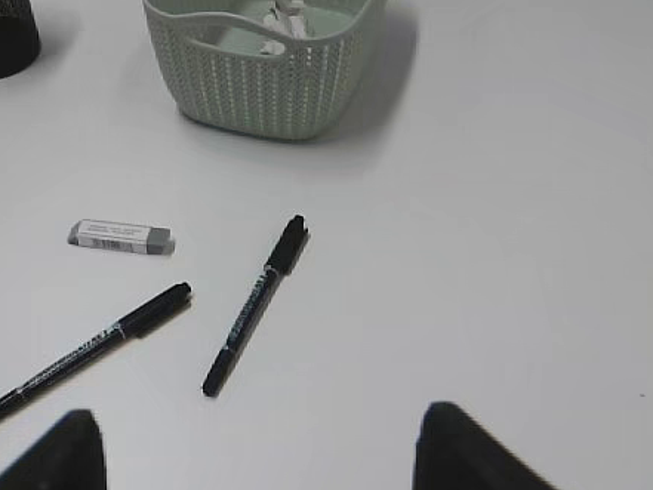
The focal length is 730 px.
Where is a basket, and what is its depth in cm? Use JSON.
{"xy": [289, 95], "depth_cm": 47.3}
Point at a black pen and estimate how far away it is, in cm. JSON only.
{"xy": [279, 265], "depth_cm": 43.6}
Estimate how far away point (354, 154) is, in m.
0.509
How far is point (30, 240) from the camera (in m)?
0.460
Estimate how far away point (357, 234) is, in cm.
46.2
